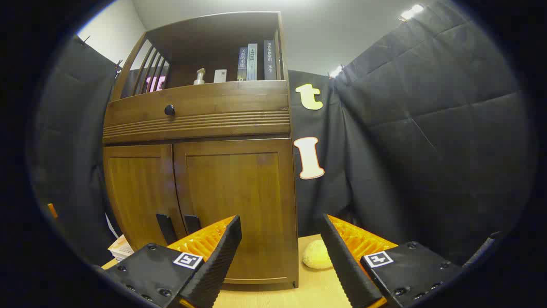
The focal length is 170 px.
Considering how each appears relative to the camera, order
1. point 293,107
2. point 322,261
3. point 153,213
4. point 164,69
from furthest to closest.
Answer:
point 293,107, point 164,69, point 322,261, point 153,213

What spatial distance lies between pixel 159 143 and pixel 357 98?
45.21 inches

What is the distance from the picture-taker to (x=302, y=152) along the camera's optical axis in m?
1.106

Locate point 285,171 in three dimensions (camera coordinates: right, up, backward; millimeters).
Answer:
(25, -43, -355)

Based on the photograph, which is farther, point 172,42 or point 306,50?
point 306,50

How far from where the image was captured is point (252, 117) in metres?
0.360

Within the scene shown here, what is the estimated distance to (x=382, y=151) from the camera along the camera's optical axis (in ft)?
2.686

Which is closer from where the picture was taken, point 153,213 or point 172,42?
point 153,213

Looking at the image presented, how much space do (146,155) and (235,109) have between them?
0.854 ft

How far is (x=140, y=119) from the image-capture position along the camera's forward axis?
32.0 centimetres

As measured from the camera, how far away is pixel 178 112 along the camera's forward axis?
1.110ft

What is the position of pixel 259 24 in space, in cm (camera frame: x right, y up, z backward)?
(-6.8, 62.8, -50.3)

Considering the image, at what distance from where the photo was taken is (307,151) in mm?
1111

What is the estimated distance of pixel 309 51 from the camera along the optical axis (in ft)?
3.885

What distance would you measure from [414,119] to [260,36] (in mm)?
882

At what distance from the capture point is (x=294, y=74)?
1206 mm

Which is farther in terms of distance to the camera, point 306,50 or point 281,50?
point 306,50

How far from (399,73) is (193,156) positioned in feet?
3.414

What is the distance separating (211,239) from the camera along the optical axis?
0.334ft

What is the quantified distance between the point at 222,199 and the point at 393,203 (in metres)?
0.908

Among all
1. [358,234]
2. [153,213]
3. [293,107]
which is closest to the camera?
[358,234]

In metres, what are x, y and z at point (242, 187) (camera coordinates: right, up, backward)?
(-0.068, -0.082, -0.349)

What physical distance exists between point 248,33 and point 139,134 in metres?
0.664
